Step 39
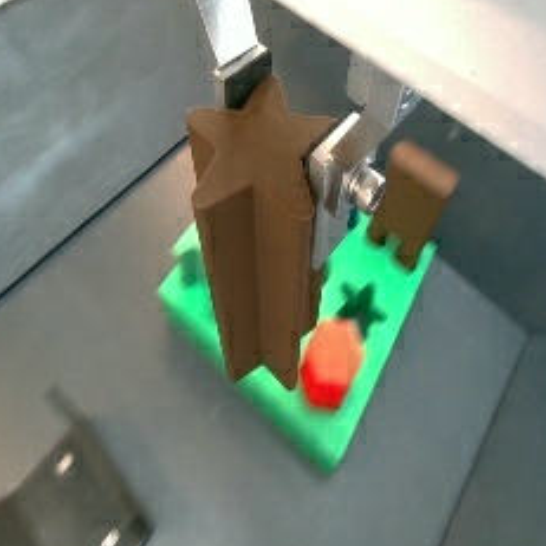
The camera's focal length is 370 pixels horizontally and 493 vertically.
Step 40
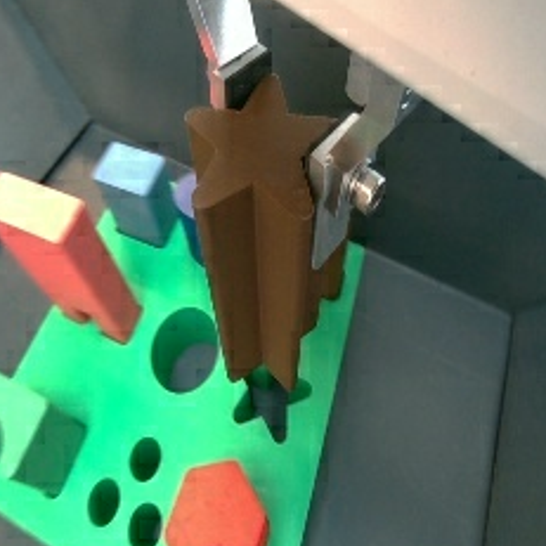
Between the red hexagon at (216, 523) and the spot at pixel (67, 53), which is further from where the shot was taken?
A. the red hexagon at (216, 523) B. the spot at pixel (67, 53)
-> B.
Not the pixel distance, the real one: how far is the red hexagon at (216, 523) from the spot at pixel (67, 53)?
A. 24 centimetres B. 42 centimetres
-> B.
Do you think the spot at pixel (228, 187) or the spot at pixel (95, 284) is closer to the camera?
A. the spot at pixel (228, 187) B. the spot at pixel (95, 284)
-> A.
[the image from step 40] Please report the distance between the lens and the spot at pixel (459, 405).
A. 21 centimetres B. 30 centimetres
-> B.
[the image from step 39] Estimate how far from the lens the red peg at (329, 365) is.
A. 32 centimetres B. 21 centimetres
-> A.
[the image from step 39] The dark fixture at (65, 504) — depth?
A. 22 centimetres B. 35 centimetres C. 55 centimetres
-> B.
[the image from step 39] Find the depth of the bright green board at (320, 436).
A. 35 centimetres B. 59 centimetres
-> A.
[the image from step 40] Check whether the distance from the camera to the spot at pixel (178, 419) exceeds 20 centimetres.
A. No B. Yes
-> B.
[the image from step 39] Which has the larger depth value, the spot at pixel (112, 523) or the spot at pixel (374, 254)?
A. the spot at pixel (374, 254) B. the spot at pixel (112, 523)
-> A.
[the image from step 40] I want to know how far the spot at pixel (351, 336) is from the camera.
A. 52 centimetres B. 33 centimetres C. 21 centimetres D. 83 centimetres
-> B.
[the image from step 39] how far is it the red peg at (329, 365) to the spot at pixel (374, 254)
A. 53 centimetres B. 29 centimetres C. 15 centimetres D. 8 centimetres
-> C.
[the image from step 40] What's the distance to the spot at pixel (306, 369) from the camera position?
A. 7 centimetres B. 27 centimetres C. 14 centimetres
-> B.
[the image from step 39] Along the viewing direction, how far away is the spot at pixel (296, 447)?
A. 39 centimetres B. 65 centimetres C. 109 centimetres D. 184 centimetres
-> A.
